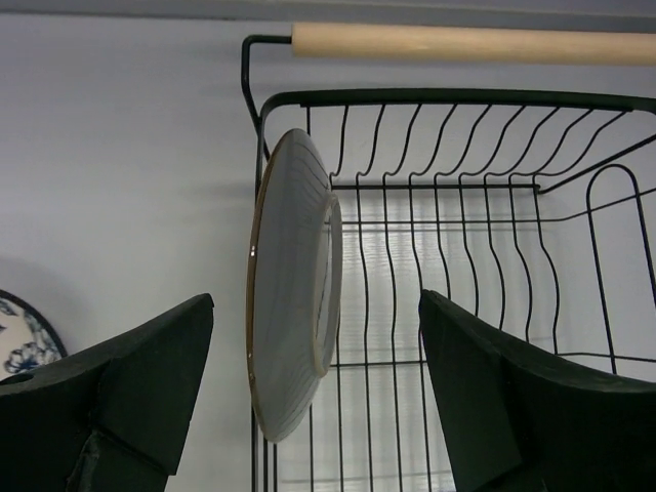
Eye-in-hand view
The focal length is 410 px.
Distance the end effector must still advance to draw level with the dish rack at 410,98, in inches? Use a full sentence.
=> In the gripper's forward direction, the gap from the tips to the dish rack at 410,98 measures 6.7 inches.
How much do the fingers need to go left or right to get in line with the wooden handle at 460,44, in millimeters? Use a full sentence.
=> The sideways correction needed to align the end effector with the wooden handle at 460,44 is 80 millimeters to the right.
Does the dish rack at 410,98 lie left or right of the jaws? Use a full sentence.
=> For alignment with the dish rack at 410,98, the direction of travel is right.
